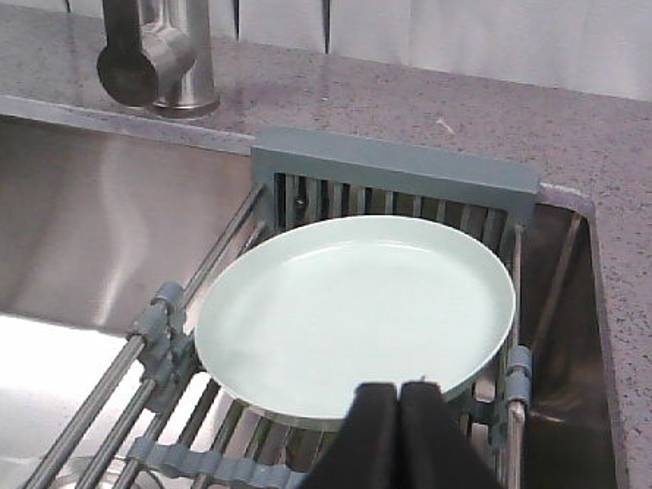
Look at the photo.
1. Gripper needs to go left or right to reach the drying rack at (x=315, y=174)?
left
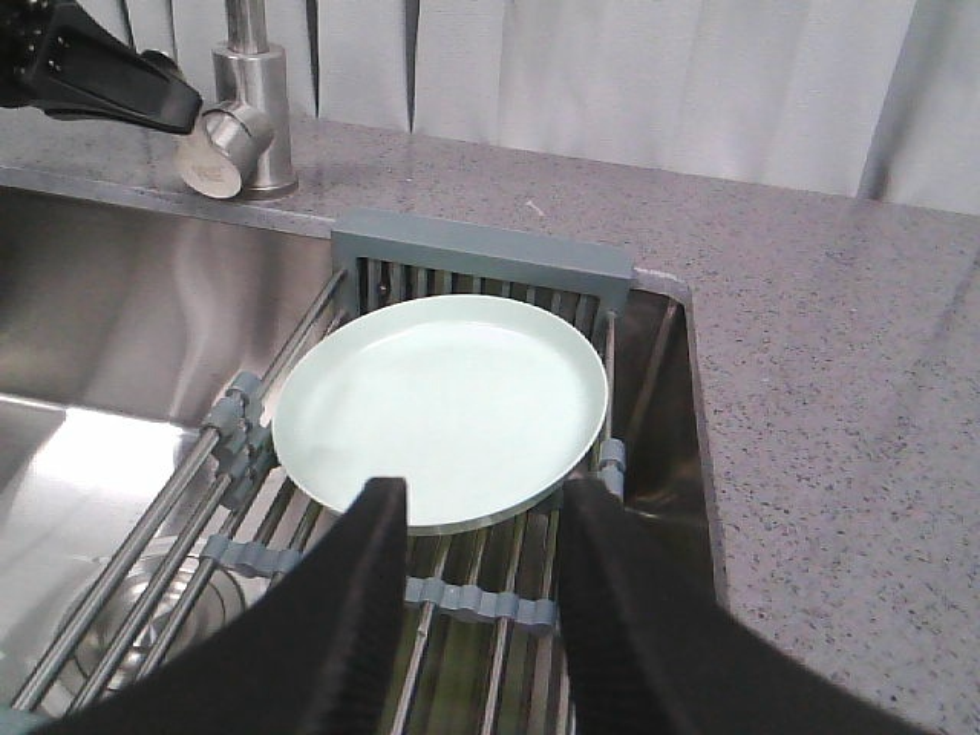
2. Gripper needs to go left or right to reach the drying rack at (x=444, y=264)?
left
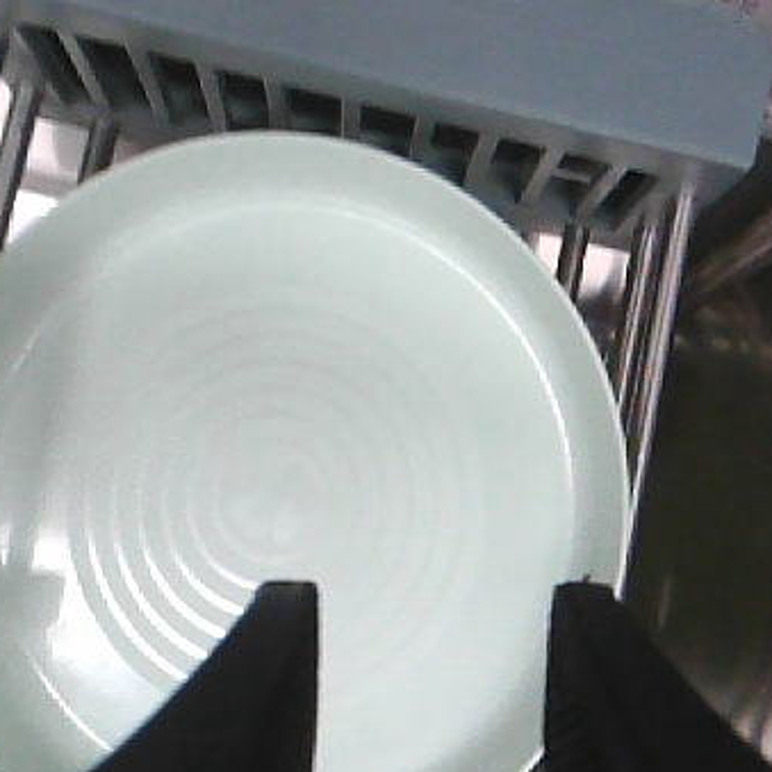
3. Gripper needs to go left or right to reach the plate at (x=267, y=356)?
left
